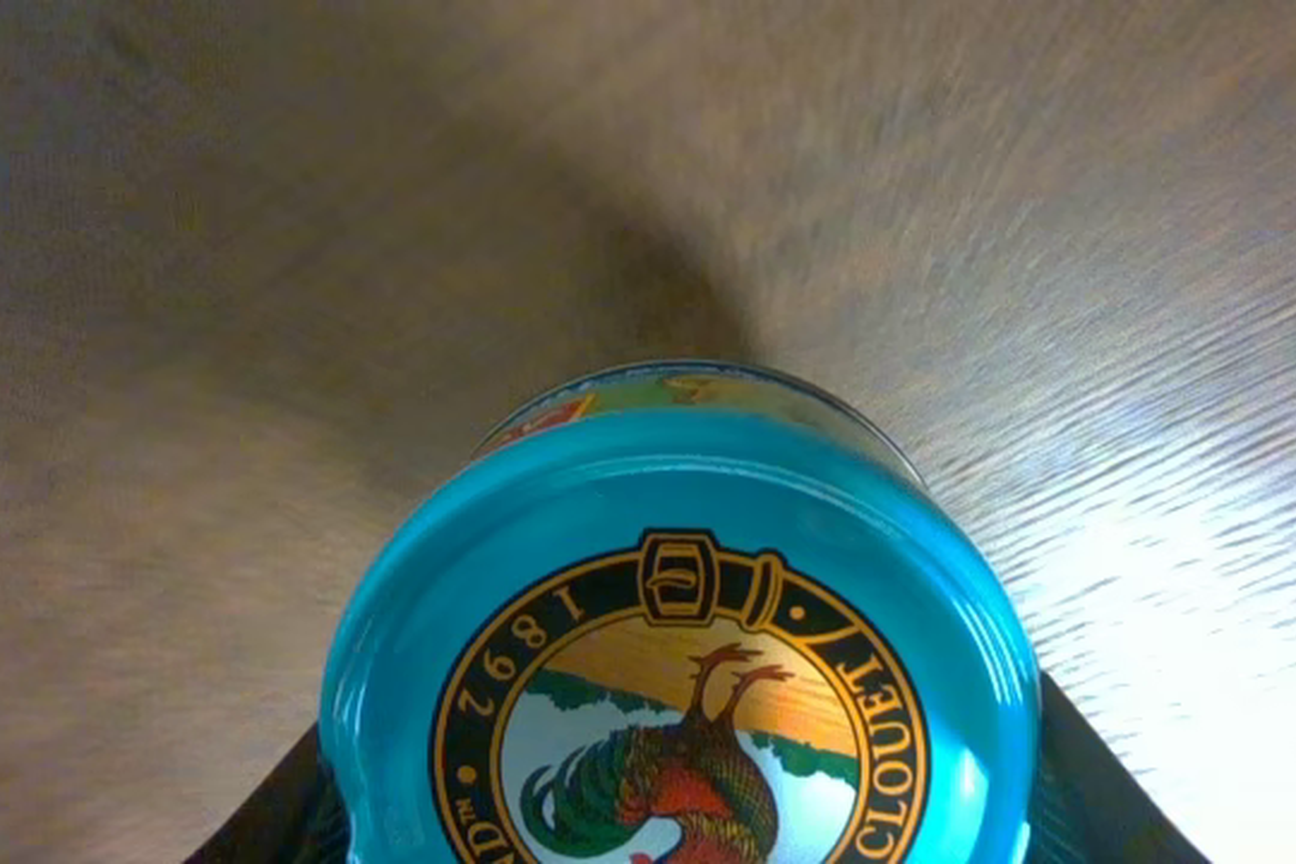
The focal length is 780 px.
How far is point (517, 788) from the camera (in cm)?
7.6
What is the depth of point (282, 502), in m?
0.153
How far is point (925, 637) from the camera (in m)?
0.073
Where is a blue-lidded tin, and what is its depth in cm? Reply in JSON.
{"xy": [682, 661], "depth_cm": 7.4}
